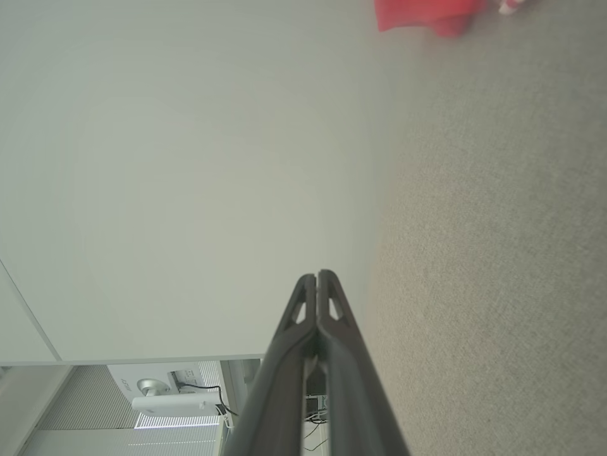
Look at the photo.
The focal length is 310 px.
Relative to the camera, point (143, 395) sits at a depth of 52.8 inches.
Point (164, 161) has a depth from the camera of 23.6 inches.
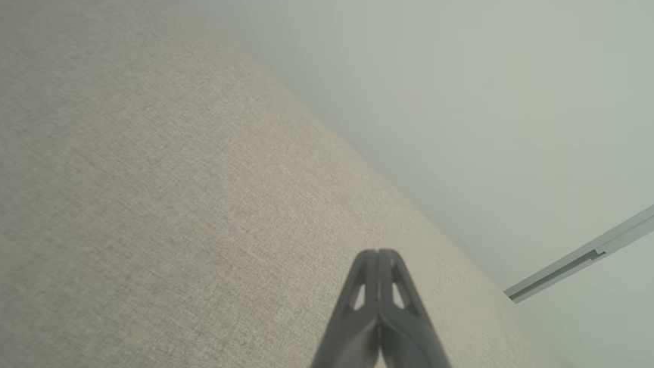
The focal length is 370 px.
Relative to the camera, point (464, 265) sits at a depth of 18.5 inches.
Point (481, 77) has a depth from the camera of 27.2 inches.
